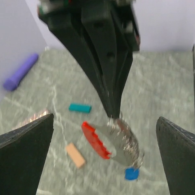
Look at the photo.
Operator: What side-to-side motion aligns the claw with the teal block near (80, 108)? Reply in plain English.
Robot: 0.101m to the left to line up with the teal block near (80, 108).
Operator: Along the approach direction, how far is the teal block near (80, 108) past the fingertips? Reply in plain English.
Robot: Estimated 0.262m.
